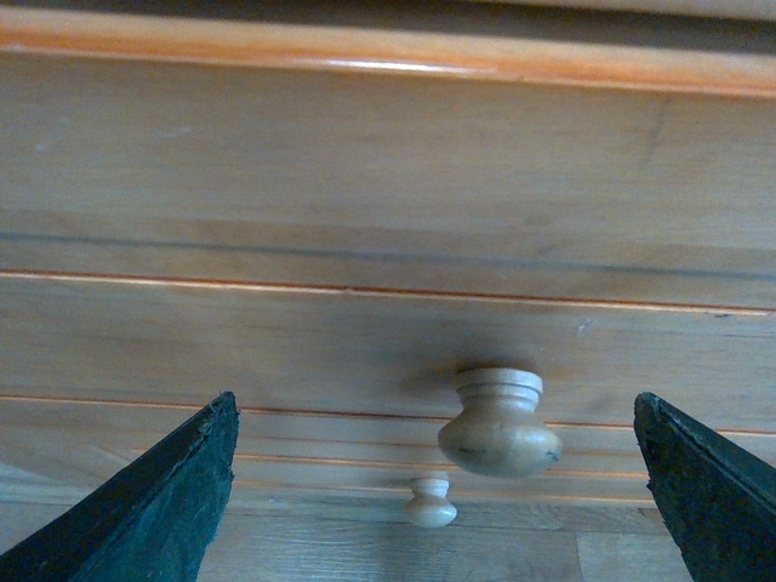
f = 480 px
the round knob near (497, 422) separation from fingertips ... 16 millimeters.
